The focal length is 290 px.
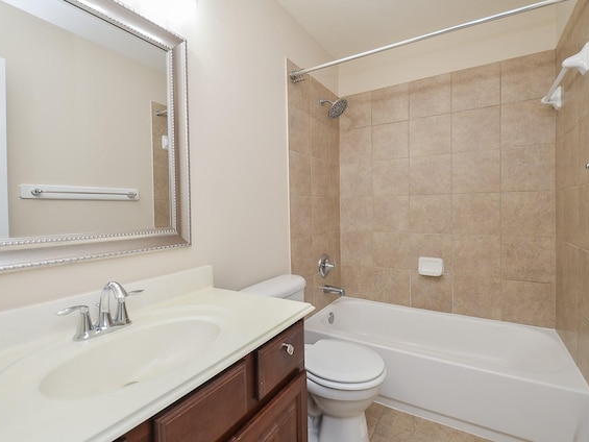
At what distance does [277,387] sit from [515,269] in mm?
1853

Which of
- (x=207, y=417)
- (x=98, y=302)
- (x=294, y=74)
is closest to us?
(x=207, y=417)

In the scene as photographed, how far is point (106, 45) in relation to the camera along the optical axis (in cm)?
100

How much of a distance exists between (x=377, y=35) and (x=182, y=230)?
77.7 inches

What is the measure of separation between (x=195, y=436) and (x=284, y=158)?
4.87 feet

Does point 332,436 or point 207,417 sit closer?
point 207,417

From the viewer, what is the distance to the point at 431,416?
1.58 m

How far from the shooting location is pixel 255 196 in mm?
1592

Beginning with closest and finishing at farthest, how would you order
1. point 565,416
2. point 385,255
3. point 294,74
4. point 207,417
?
point 207,417 → point 565,416 → point 294,74 → point 385,255

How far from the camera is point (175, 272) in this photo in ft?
3.82

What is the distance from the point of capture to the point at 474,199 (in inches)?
78.2

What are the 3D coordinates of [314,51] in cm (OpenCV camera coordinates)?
(15, -126, 213)

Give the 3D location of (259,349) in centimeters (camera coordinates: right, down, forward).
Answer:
(-9, 35, 78)

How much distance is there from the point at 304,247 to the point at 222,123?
991 mm

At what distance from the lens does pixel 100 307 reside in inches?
34.1

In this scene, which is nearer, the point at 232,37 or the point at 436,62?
the point at 232,37

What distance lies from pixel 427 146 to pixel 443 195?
39 centimetres

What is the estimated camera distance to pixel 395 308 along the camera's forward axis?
2.25 meters

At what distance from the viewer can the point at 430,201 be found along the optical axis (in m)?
2.14

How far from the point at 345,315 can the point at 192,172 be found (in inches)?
66.6

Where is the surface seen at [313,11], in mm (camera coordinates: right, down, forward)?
(125, -1334, 1835)

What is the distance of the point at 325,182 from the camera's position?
229 centimetres

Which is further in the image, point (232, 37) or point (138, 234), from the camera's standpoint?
point (232, 37)
